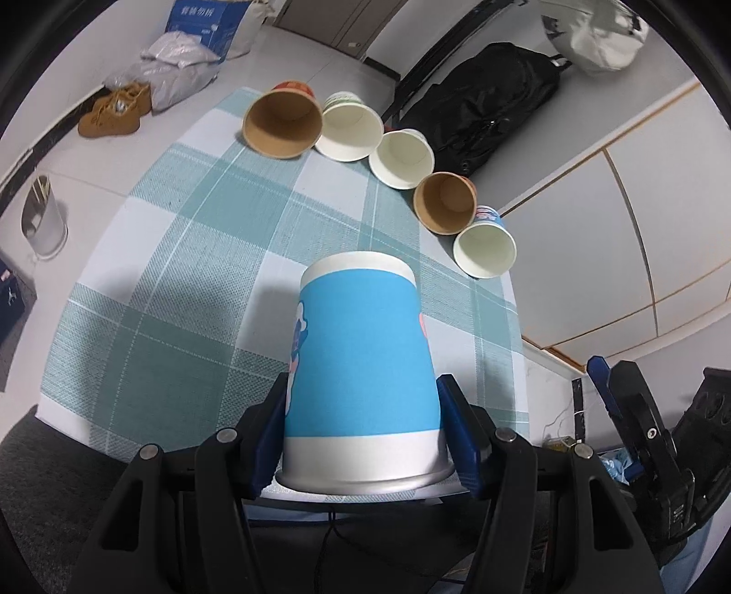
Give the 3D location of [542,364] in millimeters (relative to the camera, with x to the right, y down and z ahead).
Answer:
(890, 267, 1193)

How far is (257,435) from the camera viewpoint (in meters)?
0.074

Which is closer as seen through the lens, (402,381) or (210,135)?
(402,381)

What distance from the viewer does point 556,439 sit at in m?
1.104

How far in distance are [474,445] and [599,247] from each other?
26.86 inches

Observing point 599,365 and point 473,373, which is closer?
point 599,365

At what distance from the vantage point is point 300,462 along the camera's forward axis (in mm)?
75

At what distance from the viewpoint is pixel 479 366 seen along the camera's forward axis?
262 millimetres

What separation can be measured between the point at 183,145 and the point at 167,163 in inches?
1.05

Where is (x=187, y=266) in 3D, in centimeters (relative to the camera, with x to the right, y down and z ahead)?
(-11.1, -2.8, 15.1)

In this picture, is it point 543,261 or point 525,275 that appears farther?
point 525,275

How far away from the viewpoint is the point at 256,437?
2.86 inches

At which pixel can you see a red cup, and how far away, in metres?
[283, 121], 0.233 metres

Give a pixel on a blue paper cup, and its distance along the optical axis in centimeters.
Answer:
(361, 366), 8.4 centimeters

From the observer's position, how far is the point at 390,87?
1676mm

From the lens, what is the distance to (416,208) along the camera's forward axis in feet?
0.984

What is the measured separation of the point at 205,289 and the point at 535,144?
0.592m

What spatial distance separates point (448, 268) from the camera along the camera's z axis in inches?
11.68
